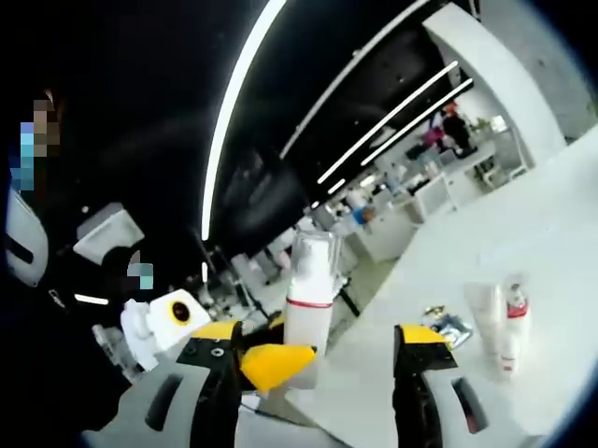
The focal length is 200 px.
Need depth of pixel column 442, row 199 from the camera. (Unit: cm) Approximately 161.7 centimeters.
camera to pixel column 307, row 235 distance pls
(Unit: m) I'd estimate 0.116 meters.
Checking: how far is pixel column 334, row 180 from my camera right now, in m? I'd estimate 5.260 meters.
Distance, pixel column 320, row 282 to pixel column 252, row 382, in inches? Roughly 3.1 inches.
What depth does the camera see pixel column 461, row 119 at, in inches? Its depth is about 102.0 inches.
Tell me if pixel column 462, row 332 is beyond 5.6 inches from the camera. Yes
